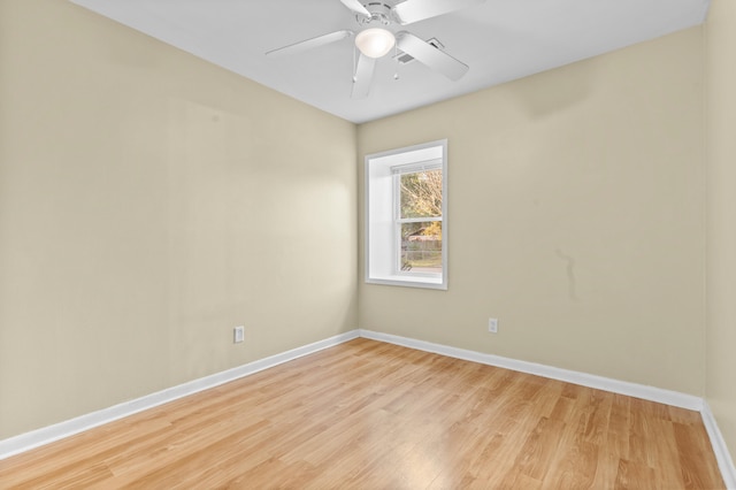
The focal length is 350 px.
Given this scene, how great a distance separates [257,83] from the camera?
3.14 metres

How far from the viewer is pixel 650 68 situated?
8.18ft

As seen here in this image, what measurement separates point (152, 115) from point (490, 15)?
92.2 inches

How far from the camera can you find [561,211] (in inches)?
113

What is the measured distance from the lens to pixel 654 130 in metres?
2.48

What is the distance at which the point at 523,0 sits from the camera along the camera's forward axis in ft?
6.81

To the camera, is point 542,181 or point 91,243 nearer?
point 91,243

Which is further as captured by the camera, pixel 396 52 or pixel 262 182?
pixel 262 182

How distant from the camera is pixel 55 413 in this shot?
2047mm

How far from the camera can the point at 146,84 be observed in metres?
2.43

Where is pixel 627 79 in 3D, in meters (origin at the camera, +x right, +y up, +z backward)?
(1.89, 1.20, -2.57)

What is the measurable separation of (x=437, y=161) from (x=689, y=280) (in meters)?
2.46

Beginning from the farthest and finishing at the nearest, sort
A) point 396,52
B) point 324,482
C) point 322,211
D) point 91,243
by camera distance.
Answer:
1. point 322,211
2. point 396,52
3. point 91,243
4. point 324,482

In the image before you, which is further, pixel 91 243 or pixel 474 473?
pixel 91 243

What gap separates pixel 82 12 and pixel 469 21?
240 cm

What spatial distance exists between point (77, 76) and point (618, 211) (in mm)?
3722

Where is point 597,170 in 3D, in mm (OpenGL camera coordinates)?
(1753, 567, -2699)

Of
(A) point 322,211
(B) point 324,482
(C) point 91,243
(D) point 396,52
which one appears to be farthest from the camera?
(A) point 322,211

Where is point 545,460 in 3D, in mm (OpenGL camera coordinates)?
(920, -1117, -1830)

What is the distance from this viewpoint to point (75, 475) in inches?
68.1

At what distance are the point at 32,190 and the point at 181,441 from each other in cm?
164

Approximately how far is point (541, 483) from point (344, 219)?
3.01 meters

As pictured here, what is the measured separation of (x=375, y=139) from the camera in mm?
4098
